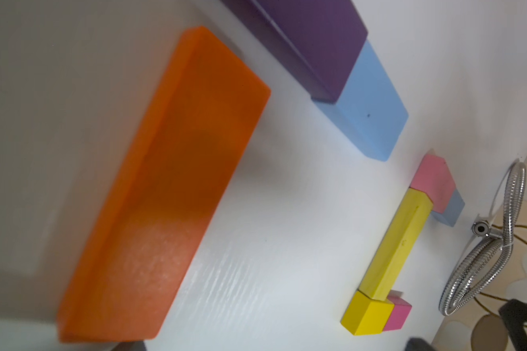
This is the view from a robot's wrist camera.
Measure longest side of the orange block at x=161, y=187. about 89 millimeters
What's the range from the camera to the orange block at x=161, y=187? about 77 millimeters
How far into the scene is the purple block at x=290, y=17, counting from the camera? about 82 millimeters
